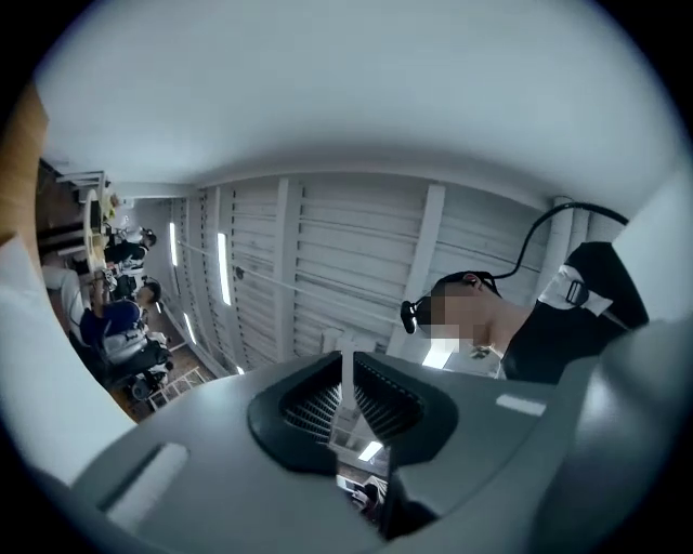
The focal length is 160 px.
Q: How much extra distance from the camera does the point at (256, 340) have compared with the point at (285, 326) (m)?
A: 0.85
Q: How far does the camera sit from the point at (295, 301) (m)?
A: 2.57
Q: nearer the camera? the point at (358, 149) or the point at (311, 227)
A: point at (358, 149)
Q: distance from the point at (256, 340) to the point at (295, 301) (m)?
A: 1.83
Q: What's the camera's distance to the point at (218, 160) (m)?
A: 1.40
Q: dist the point at (358, 149) to the point at (218, 160) (m)?
A: 1.68
